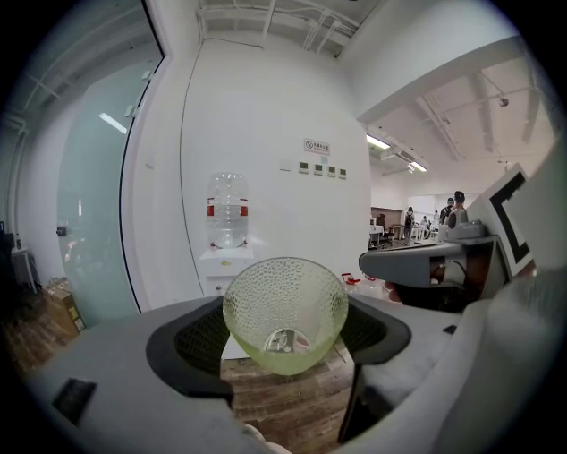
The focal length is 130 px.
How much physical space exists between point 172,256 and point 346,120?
2.06 meters

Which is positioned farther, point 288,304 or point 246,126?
point 246,126

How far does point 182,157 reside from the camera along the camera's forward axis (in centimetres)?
77.7

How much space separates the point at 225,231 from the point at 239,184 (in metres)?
0.28

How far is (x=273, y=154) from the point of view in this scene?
3.231 ft

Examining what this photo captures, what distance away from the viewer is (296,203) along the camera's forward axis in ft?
3.54

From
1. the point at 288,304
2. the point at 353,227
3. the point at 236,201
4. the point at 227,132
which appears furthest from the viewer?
the point at 353,227

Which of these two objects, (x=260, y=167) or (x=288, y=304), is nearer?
(x=288, y=304)

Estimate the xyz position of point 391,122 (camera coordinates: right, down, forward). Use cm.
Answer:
(273.4, -267.3, 234.5)

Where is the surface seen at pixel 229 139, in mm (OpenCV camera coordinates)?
(-407, -659, 869)

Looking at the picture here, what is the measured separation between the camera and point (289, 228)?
1.08 m

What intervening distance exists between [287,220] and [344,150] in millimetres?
925

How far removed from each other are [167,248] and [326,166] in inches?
57.49

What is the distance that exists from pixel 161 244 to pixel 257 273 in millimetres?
1102

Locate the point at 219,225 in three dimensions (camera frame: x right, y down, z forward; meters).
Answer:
(-0.353, -0.010, 0.704)

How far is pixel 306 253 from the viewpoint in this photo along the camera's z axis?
114.0 cm

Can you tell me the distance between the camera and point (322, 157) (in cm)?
111.0

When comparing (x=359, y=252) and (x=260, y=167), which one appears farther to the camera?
(x=359, y=252)

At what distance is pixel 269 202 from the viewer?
1015 mm

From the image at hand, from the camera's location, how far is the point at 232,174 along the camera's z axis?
0.72m

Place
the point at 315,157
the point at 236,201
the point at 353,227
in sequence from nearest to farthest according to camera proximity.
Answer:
the point at 236,201 < the point at 315,157 < the point at 353,227

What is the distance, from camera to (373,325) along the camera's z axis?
55mm

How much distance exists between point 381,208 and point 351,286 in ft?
16.12
